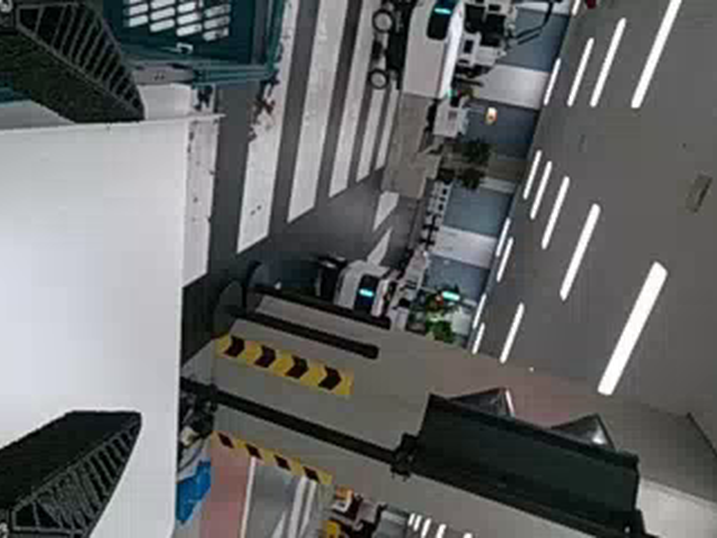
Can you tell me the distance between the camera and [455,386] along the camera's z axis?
9.052 feet

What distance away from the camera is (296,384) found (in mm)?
2643

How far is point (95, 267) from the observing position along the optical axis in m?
0.490

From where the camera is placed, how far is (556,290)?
6887 mm

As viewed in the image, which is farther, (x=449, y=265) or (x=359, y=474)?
(x=449, y=265)

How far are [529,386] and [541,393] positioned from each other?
0.073m

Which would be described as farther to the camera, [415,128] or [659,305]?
[415,128]

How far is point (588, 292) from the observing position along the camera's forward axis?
5478 millimetres

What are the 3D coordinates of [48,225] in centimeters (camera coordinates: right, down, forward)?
(-27.8, -3.9, 41.5)

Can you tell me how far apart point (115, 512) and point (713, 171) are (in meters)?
4.104

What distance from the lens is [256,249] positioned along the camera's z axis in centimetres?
292.5

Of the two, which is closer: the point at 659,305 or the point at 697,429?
the point at 697,429

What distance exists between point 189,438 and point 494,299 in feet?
34.618

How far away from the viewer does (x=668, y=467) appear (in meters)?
2.437

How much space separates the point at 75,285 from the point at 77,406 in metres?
0.150

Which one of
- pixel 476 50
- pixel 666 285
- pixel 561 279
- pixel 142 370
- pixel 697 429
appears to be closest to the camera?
pixel 142 370

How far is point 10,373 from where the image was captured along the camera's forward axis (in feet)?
1.368

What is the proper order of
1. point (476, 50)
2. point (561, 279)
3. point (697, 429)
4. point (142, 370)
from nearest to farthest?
point (142, 370)
point (697, 429)
point (561, 279)
point (476, 50)

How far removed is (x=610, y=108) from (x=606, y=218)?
6.616 feet

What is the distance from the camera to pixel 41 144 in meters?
0.386

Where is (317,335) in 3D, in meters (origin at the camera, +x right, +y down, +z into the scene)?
(-0.219, 0.343, 2.518)

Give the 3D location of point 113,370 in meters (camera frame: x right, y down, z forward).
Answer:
(-0.296, 0.123, 0.566)

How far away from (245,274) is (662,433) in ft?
8.083
